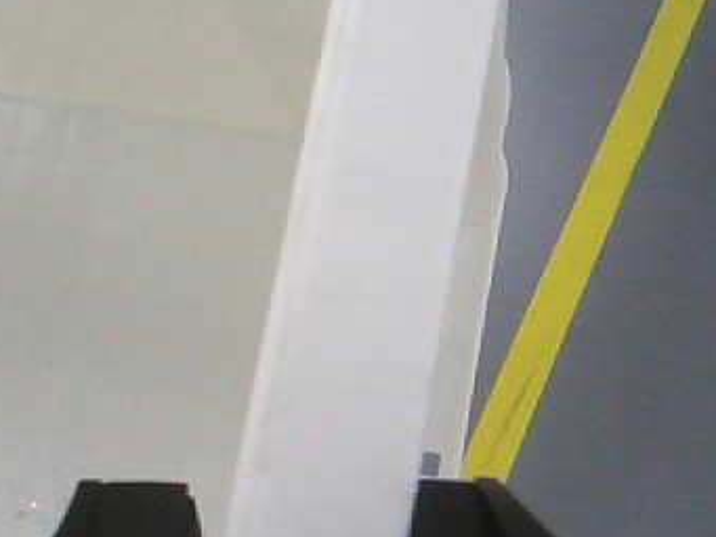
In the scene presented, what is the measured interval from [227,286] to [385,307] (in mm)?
226

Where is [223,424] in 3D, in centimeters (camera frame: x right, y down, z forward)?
(-4.3, 5.0, 33.1)

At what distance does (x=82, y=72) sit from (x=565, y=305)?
1.061 metres

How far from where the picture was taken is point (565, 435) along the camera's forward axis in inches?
49.68

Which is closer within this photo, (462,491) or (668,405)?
(462,491)

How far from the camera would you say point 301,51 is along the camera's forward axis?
29.6 cm

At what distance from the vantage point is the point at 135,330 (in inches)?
13.16

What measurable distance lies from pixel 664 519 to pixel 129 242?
102.9 cm

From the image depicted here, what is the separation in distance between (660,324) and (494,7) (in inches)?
48.72

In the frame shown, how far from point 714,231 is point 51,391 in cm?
117.5

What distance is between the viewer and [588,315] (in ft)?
4.333

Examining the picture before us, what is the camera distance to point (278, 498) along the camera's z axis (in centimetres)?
10.5

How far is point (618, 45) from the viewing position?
1441 millimetres

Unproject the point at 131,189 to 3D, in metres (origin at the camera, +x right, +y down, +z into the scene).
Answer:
(-0.076, -0.027, 0.345)

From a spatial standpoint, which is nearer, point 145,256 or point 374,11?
point 374,11

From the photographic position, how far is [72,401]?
32.6cm

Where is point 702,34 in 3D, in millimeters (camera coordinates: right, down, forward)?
(462, -316, 1449)

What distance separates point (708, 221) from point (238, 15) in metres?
1.186

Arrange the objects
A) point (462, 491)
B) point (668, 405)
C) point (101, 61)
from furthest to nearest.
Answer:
point (668, 405) > point (101, 61) > point (462, 491)

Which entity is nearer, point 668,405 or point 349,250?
point 349,250

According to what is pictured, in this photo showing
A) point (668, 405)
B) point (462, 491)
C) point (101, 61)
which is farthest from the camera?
point (668, 405)

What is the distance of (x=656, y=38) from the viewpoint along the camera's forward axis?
1.448 m

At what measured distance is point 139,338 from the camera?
334mm
